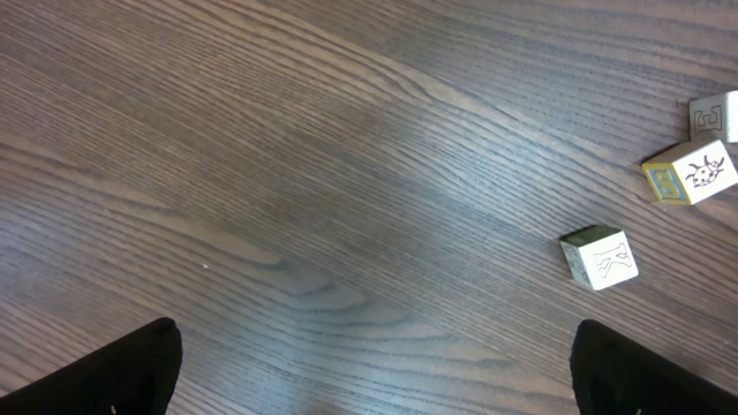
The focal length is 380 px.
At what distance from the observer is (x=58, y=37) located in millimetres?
273

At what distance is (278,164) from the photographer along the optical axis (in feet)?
0.889

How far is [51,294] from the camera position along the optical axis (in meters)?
0.290

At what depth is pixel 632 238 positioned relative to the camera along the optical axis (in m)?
0.260

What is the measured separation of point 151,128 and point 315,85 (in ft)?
0.413

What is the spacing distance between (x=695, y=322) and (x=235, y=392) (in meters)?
0.340

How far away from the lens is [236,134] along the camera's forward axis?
271 mm

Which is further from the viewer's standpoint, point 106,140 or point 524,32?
point 106,140

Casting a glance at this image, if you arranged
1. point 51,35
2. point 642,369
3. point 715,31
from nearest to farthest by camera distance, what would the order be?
point 642,369 → point 715,31 → point 51,35

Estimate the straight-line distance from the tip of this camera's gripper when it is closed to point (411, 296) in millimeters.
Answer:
183

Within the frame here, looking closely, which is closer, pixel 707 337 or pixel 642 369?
pixel 642 369

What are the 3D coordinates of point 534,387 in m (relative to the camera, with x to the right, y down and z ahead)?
(0.120, 0.132, 0.273)

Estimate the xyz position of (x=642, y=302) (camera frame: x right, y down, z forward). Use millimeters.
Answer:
(193, 67, 263)

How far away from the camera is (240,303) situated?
0.921ft

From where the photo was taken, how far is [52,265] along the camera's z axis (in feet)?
0.943

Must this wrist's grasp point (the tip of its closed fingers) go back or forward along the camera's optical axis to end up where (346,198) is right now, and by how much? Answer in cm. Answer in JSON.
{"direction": "forward", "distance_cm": 17.5}

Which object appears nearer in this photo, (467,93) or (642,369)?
(642,369)

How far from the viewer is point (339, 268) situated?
0.900 ft

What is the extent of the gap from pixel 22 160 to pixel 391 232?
0.285 metres

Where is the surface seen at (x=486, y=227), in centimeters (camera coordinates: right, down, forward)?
(8.2, 1.4, 26.6)

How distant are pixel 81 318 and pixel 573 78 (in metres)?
0.406

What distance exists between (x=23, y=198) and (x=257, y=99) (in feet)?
0.653

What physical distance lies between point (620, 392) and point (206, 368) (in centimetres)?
29.0

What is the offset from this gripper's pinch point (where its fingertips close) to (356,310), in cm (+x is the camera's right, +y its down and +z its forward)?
(-0.9, 4.2, 18.1)

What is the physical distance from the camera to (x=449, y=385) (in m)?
0.277

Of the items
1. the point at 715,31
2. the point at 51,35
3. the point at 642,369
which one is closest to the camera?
the point at 642,369

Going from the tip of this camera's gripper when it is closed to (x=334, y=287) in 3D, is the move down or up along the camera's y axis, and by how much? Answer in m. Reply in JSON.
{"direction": "down", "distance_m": 0.024}
